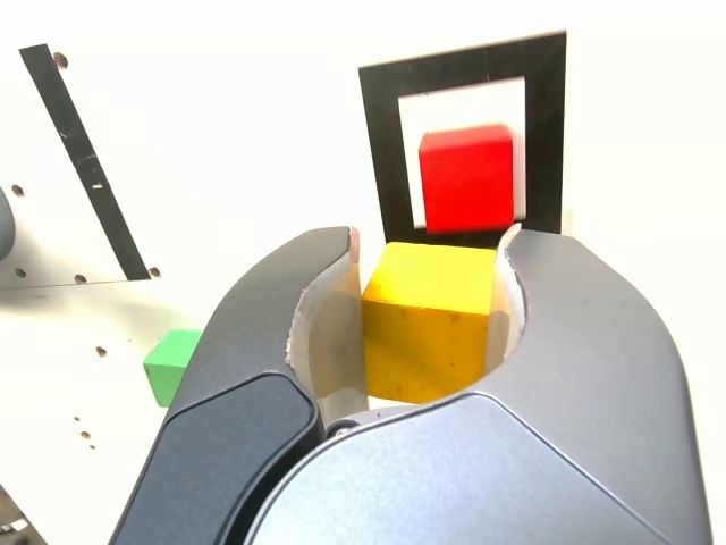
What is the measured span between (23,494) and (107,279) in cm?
34.9

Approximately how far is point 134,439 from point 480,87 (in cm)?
40.5

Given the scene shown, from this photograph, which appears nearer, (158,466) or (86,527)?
(158,466)

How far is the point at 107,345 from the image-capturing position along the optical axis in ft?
1.148

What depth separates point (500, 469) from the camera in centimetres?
5.4

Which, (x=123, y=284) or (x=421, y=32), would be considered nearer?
(x=421, y=32)

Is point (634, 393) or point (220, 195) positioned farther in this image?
point (220, 195)

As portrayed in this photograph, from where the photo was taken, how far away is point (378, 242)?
0.265 meters

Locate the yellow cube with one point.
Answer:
(424, 342)

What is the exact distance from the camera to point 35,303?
342 mm

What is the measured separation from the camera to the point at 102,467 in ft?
1.421

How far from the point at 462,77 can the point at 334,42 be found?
0.066 meters

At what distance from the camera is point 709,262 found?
23.5cm

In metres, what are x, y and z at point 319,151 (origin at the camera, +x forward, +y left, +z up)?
(0.245, 0.022, 0.067)

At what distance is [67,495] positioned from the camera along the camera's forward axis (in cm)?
47.1

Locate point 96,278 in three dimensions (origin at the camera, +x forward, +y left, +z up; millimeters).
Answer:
(319, 190, -4)

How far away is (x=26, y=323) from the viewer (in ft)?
1.164

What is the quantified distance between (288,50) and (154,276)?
178 millimetres
